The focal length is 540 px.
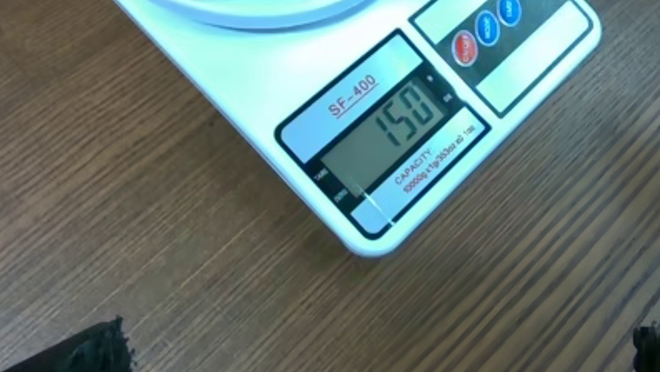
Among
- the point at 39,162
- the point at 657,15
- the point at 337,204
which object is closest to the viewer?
the point at 337,204

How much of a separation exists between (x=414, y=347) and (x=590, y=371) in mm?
71

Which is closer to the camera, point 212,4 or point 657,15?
point 212,4

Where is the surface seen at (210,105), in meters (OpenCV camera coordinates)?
(-0.048, -0.033, 0.230)

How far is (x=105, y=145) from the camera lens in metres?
0.23

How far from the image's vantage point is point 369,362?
20.4cm

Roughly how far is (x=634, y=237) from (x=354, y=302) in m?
0.12

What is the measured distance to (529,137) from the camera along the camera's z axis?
229 mm

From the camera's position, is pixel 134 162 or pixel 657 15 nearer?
pixel 134 162

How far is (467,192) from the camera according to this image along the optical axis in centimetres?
22.2

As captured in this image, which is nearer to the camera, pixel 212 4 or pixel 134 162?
pixel 212 4

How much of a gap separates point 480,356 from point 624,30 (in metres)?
0.17

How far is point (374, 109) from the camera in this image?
0.21 m

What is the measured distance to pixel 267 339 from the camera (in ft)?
0.68

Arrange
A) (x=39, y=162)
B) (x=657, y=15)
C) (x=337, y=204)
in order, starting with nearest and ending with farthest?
(x=337, y=204), (x=39, y=162), (x=657, y=15)

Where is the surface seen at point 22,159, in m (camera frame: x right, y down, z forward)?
(-0.118, -0.011, 0.223)

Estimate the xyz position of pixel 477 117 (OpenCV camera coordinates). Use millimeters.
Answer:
(59, -27, 212)

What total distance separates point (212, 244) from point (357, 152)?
0.07 meters

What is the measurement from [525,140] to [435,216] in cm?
5.4

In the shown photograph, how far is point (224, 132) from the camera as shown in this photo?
8.92 inches

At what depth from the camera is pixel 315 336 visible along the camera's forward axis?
0.21 metres

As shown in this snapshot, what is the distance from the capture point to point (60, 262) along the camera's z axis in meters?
0.21

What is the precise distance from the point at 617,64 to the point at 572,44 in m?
0.04
